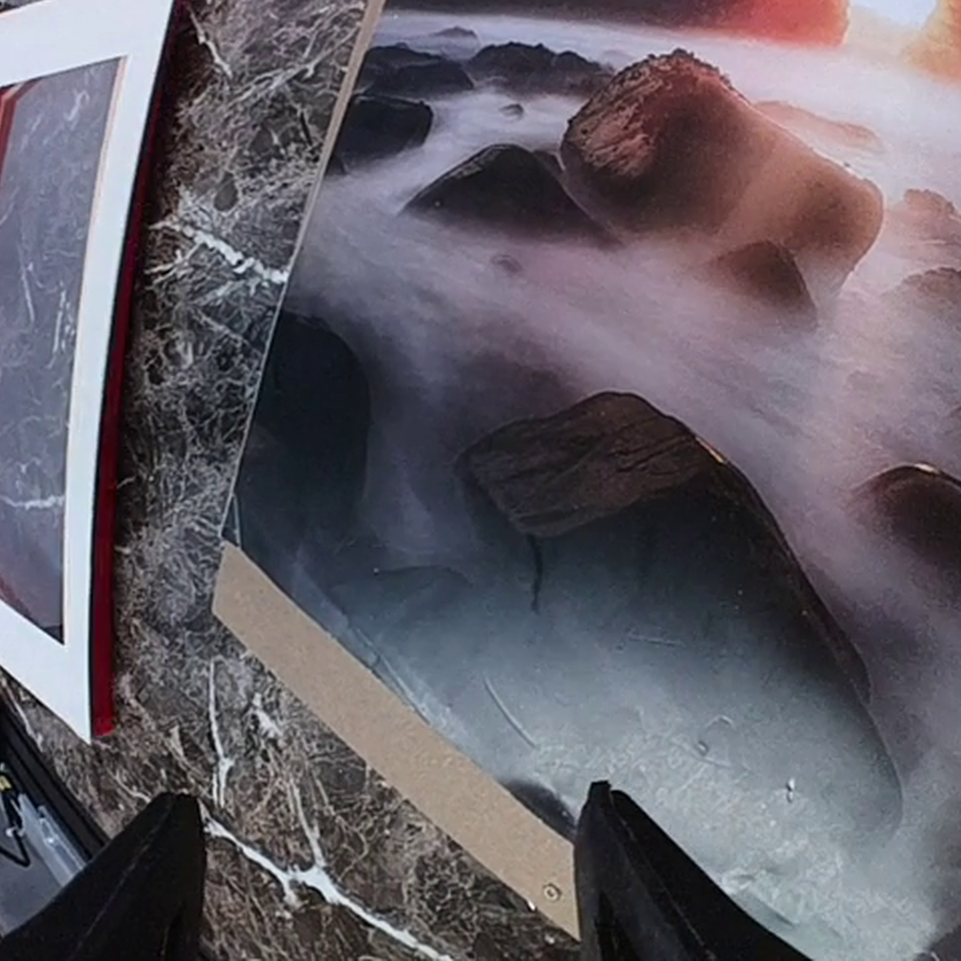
**Fingertips to the brown board @ 407,750, what's the distance in meters?**
0.103

